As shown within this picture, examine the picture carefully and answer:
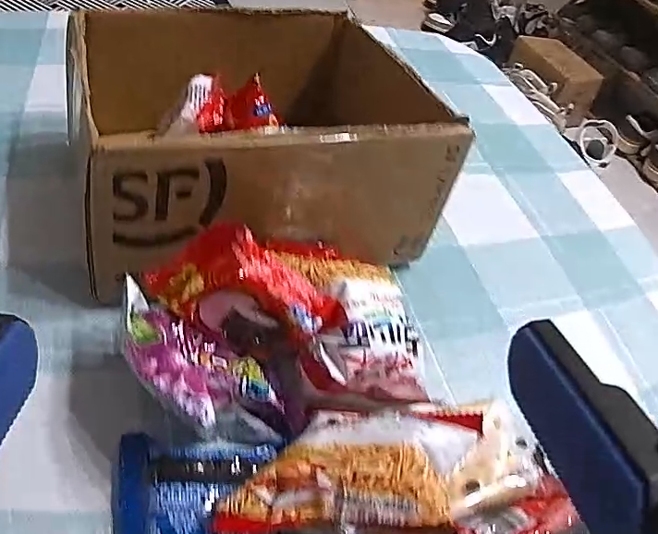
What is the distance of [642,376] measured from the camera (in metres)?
0.427

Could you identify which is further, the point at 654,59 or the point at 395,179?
the point at 654,59

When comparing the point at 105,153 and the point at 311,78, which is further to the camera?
the point at 311,78

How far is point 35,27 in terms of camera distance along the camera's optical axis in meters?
0.573

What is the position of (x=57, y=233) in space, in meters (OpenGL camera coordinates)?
(-0.199, 0.019, -0.385)

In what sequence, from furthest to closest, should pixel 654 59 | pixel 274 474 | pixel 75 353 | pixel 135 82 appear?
pixel 654 59
pixel 135 82
pixel 75 353
pixel 274 474

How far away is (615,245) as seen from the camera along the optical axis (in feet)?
1.799

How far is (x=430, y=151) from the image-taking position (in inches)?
13.37

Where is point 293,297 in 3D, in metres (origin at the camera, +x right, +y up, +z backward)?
(-0.019, -0.017, -0.304)

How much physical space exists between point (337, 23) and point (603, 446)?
0.464 metres

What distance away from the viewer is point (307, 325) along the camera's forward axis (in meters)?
0.304

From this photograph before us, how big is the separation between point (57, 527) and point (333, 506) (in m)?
0.145

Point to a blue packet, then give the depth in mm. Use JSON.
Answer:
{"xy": [177, 511], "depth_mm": 253}

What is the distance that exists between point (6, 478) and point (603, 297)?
0.489m

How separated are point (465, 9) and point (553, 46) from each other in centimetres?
48.7

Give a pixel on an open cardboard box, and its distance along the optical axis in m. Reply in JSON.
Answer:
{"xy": [280, 188], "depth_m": 0.321}

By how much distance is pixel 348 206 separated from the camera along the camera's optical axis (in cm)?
34.9

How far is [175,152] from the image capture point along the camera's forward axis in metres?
0.284

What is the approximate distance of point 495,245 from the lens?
0.504 metres
